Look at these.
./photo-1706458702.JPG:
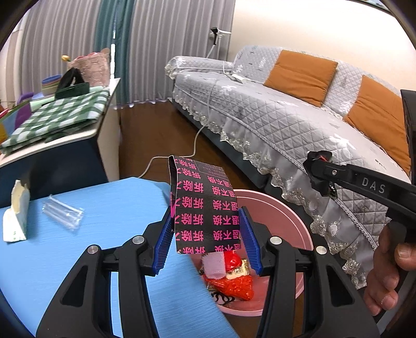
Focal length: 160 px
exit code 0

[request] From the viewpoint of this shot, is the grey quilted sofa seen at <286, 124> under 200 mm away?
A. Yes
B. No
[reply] B. No
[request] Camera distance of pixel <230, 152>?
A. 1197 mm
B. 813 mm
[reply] B. 813 mm
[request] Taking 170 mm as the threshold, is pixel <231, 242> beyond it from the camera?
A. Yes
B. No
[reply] B. No
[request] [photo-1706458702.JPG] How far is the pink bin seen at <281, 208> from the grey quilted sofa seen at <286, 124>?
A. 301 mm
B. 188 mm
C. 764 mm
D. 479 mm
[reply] A. 301 mm
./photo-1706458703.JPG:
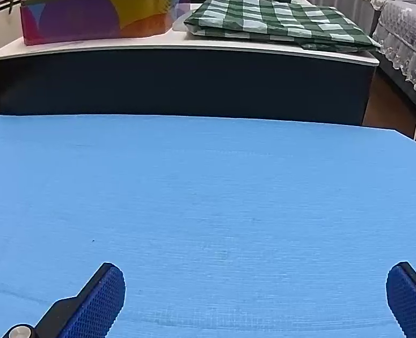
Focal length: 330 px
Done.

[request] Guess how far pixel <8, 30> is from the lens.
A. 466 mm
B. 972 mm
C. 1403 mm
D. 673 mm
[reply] C. 1403 mm
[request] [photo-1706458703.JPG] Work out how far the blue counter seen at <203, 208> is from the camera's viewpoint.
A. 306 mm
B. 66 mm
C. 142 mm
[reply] A. 306 mm
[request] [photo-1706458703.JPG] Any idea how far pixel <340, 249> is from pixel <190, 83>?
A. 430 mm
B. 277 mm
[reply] B. 277 mm
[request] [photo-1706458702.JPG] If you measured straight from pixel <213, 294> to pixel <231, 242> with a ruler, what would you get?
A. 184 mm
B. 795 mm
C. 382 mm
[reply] C. 382 mm
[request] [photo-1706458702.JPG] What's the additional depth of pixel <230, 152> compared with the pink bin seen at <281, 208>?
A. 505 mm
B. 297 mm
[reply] A. 505 mm
